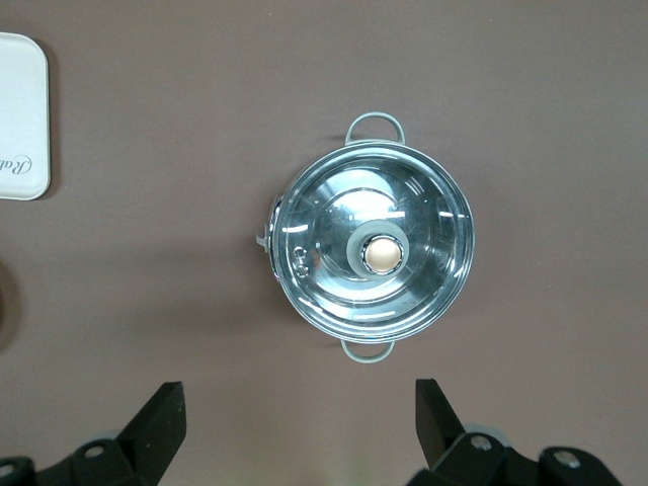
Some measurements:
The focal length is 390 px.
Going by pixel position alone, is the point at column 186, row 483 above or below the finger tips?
below
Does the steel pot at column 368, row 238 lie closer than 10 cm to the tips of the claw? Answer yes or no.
no
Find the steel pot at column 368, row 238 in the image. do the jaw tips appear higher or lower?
lower
